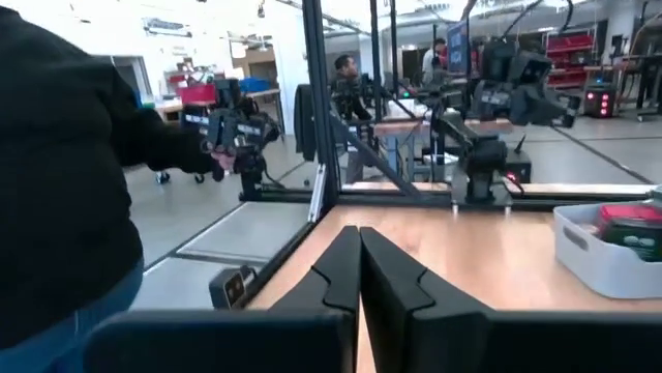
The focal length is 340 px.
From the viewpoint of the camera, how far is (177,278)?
2.22 metres

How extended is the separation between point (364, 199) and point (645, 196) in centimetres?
59.4

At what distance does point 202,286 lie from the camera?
82.51 inches

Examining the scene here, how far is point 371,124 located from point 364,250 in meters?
2.11

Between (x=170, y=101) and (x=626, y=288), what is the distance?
4.53 m

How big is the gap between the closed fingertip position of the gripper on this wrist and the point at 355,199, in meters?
0.76

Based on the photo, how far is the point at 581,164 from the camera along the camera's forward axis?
11.541 feet

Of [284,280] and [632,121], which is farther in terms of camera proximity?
[632,121]

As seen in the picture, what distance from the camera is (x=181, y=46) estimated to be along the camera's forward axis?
200.05 inches

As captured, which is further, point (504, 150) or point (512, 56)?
point (504, 150)

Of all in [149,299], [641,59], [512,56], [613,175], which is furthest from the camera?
[641,59]

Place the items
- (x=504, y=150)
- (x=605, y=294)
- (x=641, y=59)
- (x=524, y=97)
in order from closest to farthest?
(x=605, y=294) → (x=524, y=97) → (x=504, y=150) → (x=641, y=59)

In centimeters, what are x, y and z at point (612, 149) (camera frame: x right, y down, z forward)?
(334.5, -40.6, 392.7)

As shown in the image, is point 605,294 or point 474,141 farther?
point 474,141

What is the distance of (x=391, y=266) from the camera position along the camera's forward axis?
0.251 feet

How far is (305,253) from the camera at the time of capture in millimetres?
653

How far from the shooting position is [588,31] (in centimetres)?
498.1

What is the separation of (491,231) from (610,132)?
5.43 meters

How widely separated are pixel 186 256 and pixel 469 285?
94.10 inches

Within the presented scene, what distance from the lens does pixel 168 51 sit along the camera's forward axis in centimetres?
501.0

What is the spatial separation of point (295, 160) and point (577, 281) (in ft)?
13.88

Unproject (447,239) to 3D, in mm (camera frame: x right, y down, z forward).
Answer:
(226, 106, 644)

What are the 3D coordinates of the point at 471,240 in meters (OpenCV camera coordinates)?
(0.267, 0.106, 0.630)

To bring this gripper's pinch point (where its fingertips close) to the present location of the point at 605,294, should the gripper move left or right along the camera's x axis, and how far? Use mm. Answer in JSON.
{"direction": "right", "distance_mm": 364}

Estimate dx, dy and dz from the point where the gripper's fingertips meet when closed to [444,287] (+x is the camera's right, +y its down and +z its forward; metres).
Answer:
(0.012, 0.002, -0.043)

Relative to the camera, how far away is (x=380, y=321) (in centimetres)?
7.8

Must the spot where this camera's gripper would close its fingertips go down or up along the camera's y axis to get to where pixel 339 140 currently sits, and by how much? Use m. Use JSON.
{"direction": "up", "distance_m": 0.127}
